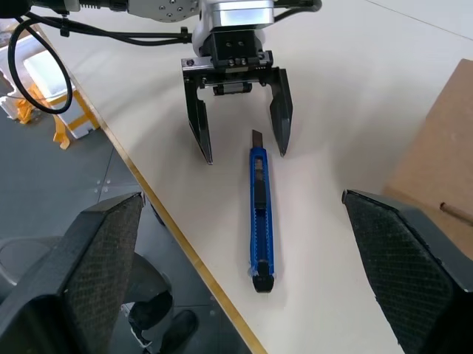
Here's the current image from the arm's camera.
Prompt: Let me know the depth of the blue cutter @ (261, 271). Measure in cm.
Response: 19.2 centimeters

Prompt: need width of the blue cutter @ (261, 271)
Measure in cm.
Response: 1.4 centimeters

